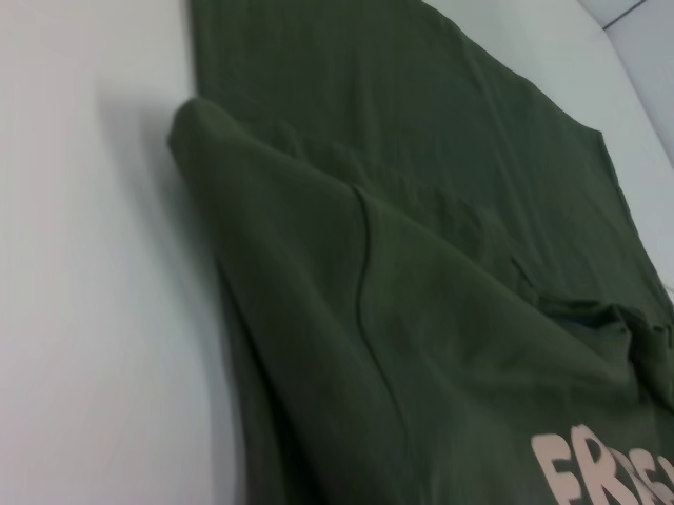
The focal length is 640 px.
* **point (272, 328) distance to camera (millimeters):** 211
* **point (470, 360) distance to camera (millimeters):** 297
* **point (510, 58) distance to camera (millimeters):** 596
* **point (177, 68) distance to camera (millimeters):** 262
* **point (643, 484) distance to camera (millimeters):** 367
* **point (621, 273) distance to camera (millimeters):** 527
